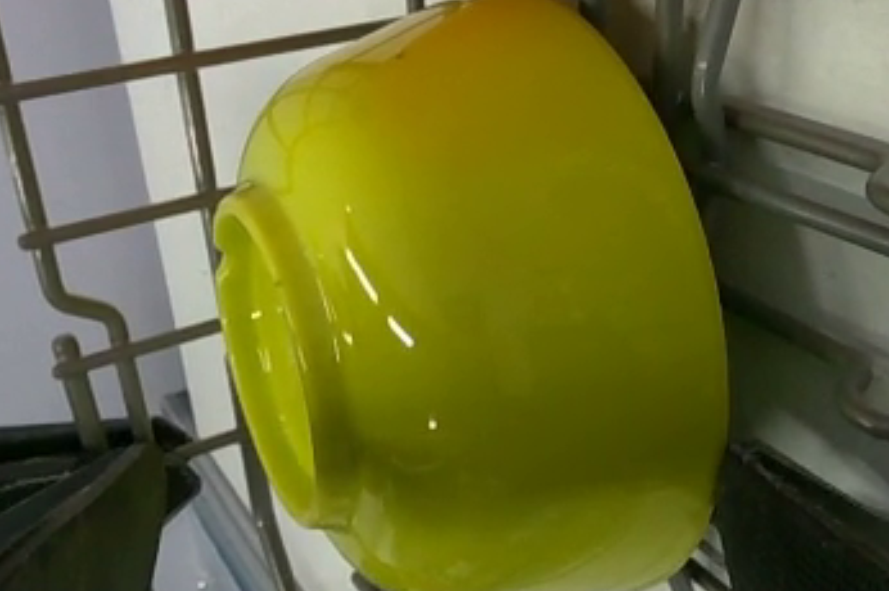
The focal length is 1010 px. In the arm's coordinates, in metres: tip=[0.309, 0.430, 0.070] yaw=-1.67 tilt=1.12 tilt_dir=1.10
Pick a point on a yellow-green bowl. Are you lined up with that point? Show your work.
Yellow-green bowl: pixel (468, 294)
Going straight down, the gripper lands at: (432, 438)
Gap right in the picture ≈ 0.008 m
Gap up in the picture ≈ 0.028 m
Picture right, in the arm's axes = (cos(yaw), sin(yaw)) = (cos(-1.67), sin(-1.67)) = (-0.099, -0.995)
Picture up, in the arm's axes = (-sin(yaw), cos(yaw)) = (0.995, -0.099)
Move = gap right * picture right + gap up * picture up = 0.008 * (-0.099, -0.995) + 0.028 * (0.995, -0.099) = (0.027, -0.011) m
Target = tip + move = (0.309, 0.430) + (0.027, -0.011) = (0.336, 0.419) m
Length of the move = sqrt(0.027^2 + (-0.011)^2) = 0.029 m
Lined up (within 0.02 m)? 0.029 >= 0.02, so no
